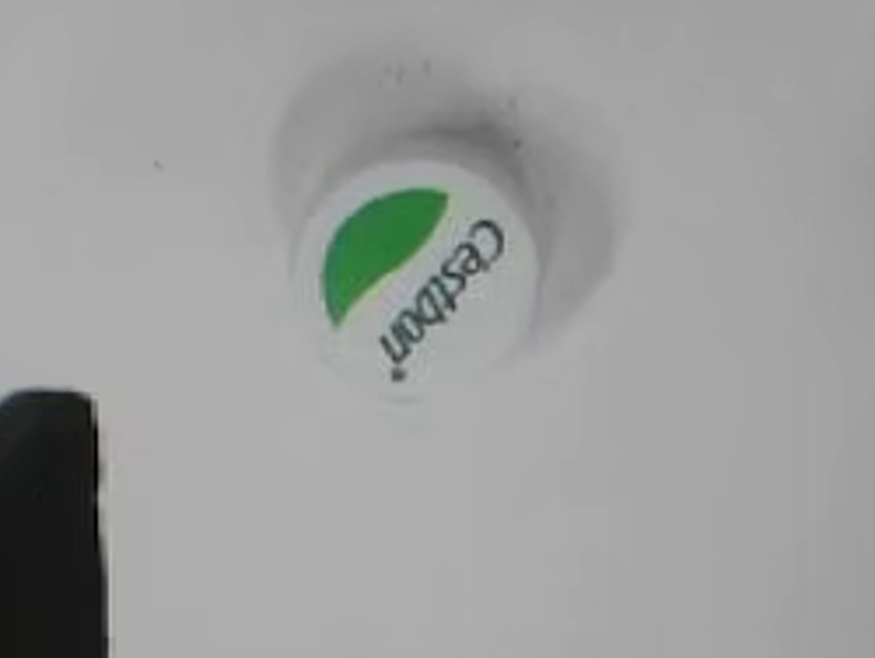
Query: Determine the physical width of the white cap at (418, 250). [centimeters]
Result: About 2.9 centimeters, judging by the image.
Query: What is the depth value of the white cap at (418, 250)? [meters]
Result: 0.205 meters.
